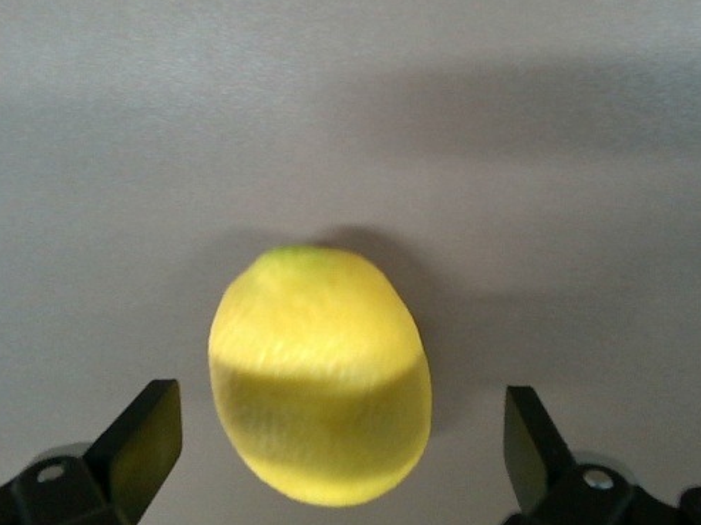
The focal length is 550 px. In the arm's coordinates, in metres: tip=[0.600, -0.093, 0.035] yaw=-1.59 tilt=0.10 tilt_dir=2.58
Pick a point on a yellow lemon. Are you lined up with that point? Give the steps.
Yellow lemon: pixel (322, 379)
Spot straight below the gripper: (343, 412)
Gap right in the picture ~ -0.002 m
Gap up in the picture ~ 0.020 m
Picture right, in the arm's axes = (cos(yaw), sin(yaw)) = (cos(-1.59), sin(-1.59)) = (-0.019, -1.000)
Picture up, in the arm's axes = (-sin(yaw), cos(yaw)) = (1.000, -0.019)
Move = gap right * picture right + gap up * picture up = -0.002 * (-0.019, -1.000) + 0.020 * (1.000, -0.019) = (0.020, 0.002) m
New position = tip + move = (0.600, -0.093) + (0.020, 0.002) = (0.620, -0.091) m
Length of the move = sqrt(0.020**2 + 0.002**2) = 0.02010 m
Lined up (within 0.02 m)? 0.02010 >= 0.02, so no
